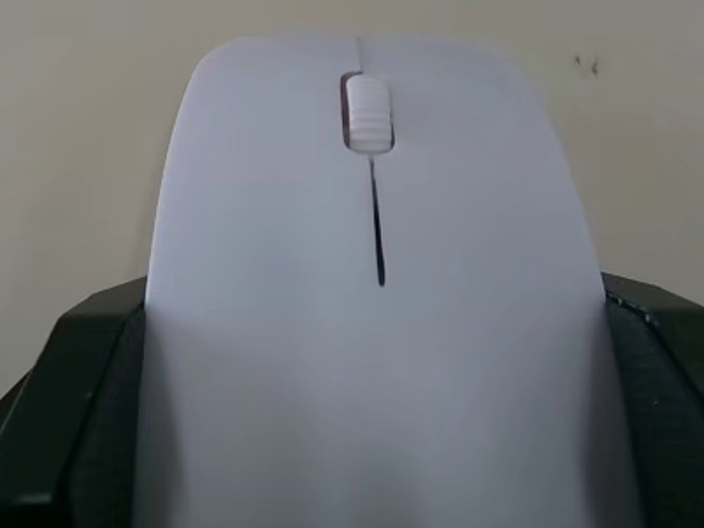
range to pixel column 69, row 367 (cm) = 6.8
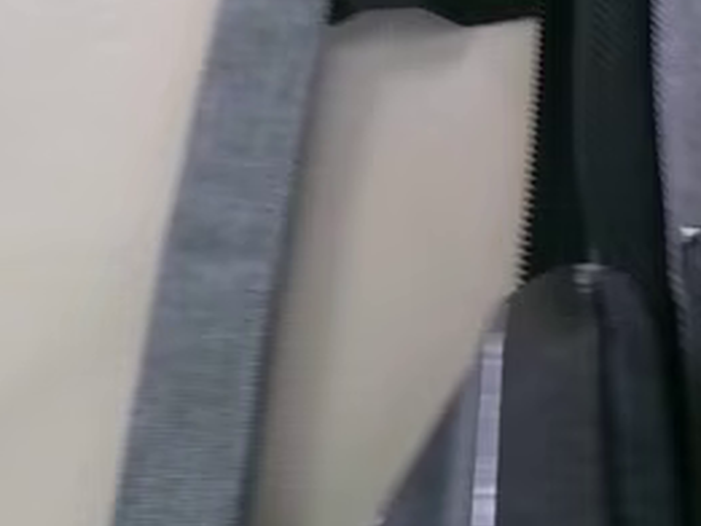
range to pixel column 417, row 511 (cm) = 6.7
